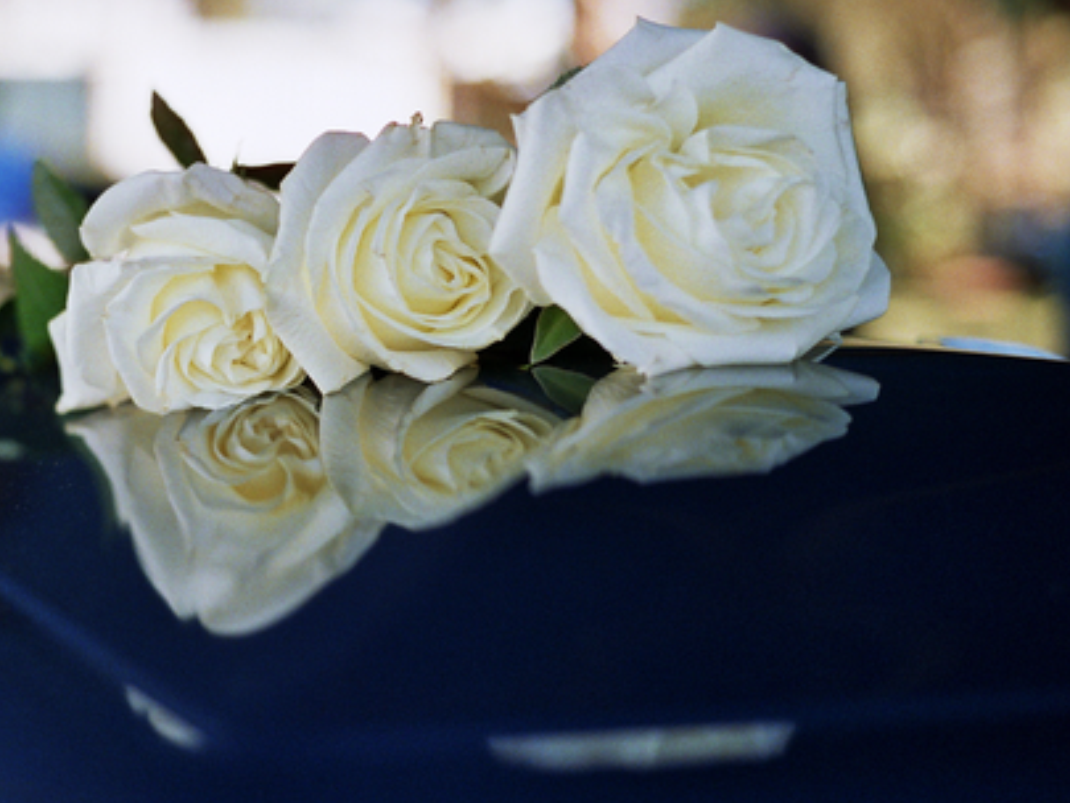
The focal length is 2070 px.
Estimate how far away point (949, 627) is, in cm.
33.9
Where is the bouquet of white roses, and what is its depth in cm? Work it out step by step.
Position in the image: (479, 236)
Opposite edges: (19, 307), (859, 180)
Size in the image = √((859 - 19)² + (307 - 180)²) = 850 px
Actual size ≈ 20.6 cm
Distance = focal length × actual size / size in the image = 2070 × 20.6 / 850 = 50.2 cm
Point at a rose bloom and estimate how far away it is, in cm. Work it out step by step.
Position in the image: (693, 202)
Opposite edges: (521, 151), (886, 268)
Size in the image = √((886 - 521)² + (268 - 151)²) = 383 px
Actual size ≈ 9.1 cm
Distance = focal length × actual size / size in the image = 2070 × 9.1 / 383 = 49.2 cm
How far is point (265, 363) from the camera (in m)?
0.515
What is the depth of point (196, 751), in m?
0.319
